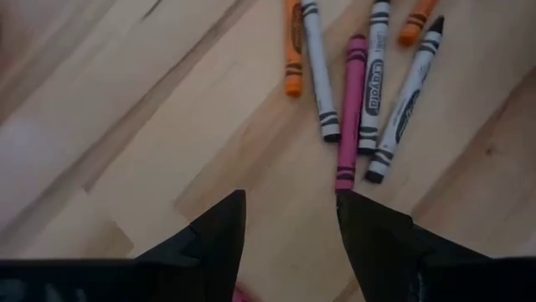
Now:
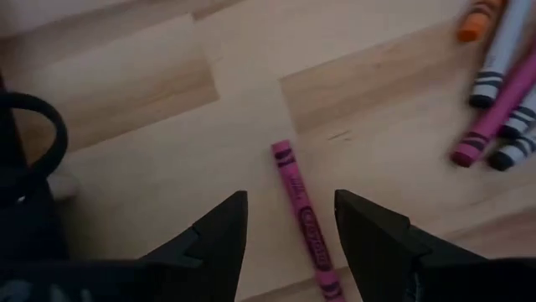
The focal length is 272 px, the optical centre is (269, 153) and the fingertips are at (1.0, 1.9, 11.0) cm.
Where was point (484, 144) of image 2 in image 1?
[352, 173]
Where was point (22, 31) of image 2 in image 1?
out of view
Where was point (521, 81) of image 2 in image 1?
[351, 107]
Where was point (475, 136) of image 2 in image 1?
[342, 168]
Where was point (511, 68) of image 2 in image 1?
[340, 100]
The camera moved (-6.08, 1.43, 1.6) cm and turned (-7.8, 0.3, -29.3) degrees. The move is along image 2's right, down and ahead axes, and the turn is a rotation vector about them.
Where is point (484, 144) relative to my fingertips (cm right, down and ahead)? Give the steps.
Same point in image 1: (352, 173)
Lens distortion: small
Corrected for the turn = (352, 173) rotated by (7.8, -0.3, 29.3) degrees = (339, 175)
Disparity in x = 339 - 484 = -145 px
Pixels from centre = 339 - 269 = 70 px
Depth = (focal length * move right - pixels from centre * move ahead) / disparity = (272 * (-6.08) - 70 * 1.6) / (-145) = (-1653.76 - 112) / (-145) = -1765.76 / (-145) = 12.2 cm
Right of the camera = (x - centre x) * depth / focal length = (484 - 269) * 12.2 / 272 = 9.6 cm
Down from the camera = (y - centre y) * depth / focal length = (144 - 153) * 12.2 / 272 = -0.4 cm
Offset = (right, down, depth) - fingertips = (9.6, -0.4, 12.2) - (1.0, 1.9, 11.0) = (8.6, -2.3, 1.2) cm
Is that point where the fingertips would close? no
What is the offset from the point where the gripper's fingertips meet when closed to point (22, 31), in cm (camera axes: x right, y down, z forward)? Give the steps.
Same point in image 1: out of view, so can't triangulate
Depth: about 13.4 cm
Right of the camera: about -12.3 cm
Down from the camera: about -6.1 cm
Offset = (right, down, depth) - fingertips = (-12.3, -6.1, 13.4) - (1.0, 1.9, 11.0) = (-13.3, -8.0, 2.4) cm
Is that point where the fingertips would close? no
